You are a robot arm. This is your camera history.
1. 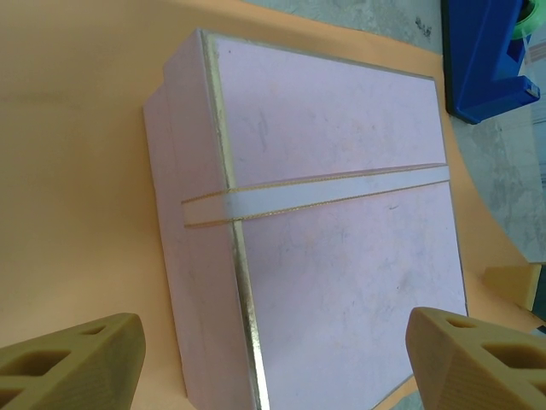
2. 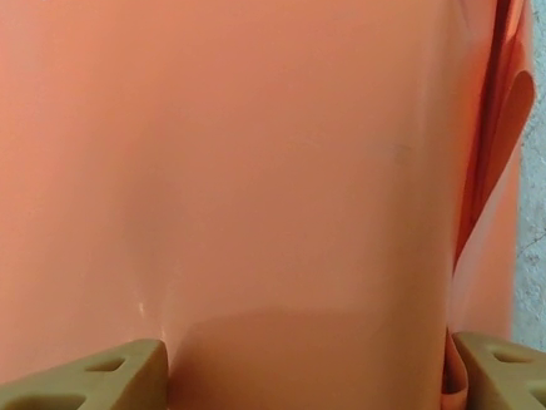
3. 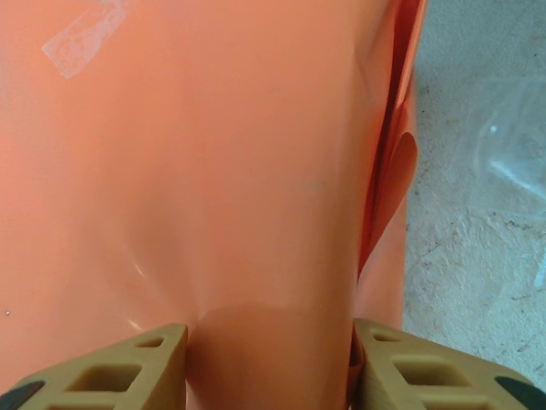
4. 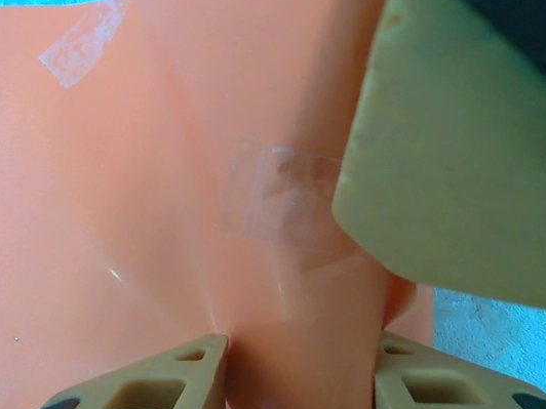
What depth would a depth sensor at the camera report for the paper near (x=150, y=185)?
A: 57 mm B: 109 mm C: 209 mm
B
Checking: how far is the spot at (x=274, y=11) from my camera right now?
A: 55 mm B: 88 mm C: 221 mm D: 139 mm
B
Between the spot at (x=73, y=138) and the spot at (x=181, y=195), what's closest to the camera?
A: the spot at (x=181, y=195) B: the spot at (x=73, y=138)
A
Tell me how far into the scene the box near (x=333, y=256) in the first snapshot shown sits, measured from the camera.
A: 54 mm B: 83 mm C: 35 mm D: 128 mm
D
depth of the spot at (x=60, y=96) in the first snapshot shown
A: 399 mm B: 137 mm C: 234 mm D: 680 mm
B
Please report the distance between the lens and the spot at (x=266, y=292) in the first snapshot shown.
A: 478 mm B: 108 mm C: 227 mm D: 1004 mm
B
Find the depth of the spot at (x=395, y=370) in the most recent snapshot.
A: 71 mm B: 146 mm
A
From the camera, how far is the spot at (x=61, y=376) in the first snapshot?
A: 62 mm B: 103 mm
A
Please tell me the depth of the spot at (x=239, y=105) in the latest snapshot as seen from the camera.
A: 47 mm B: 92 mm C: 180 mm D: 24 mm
B
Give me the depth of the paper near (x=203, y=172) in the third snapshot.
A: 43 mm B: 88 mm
B
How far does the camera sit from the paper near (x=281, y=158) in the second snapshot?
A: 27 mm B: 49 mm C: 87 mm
C
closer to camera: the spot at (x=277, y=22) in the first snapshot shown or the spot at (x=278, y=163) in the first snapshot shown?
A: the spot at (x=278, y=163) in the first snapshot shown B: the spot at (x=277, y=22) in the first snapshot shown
A
